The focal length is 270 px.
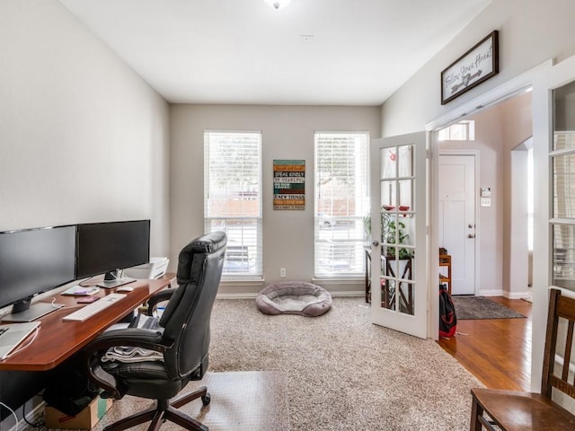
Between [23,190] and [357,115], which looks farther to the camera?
[357,115]

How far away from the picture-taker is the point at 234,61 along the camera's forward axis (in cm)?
271

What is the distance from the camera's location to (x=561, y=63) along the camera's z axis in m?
1.37

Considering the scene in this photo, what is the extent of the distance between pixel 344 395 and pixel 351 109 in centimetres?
353

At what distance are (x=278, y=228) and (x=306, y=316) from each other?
128cm

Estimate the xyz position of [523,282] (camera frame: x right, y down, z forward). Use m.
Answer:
(3.42, 0.97, 3.88)

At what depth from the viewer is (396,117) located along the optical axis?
343cm

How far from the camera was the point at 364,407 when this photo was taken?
5.85ft

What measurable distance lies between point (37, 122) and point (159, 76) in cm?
166

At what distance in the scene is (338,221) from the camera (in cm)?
397

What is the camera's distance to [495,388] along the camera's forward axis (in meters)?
1.99

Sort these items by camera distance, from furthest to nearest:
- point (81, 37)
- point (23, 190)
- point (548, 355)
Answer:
1. point (81, 37)
2. point (23, 190)
3. point (548, 355)

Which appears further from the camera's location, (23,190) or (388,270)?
(388,270)

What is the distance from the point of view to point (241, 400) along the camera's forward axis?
73.3 inches

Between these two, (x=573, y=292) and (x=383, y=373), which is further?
(x=383, y=373)

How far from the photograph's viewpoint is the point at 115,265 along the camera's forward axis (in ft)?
7.13

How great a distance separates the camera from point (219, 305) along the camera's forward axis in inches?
142

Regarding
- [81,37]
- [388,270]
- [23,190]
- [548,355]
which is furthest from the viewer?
[388,270]

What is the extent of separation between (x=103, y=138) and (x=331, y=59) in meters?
2.27

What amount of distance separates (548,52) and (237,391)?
115 inches

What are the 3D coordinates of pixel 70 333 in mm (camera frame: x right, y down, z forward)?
(-1063, 579, 1312)

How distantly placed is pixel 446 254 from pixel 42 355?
4.30 metres

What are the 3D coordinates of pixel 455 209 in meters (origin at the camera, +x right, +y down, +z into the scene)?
(2.54, -0.09, 4.06)
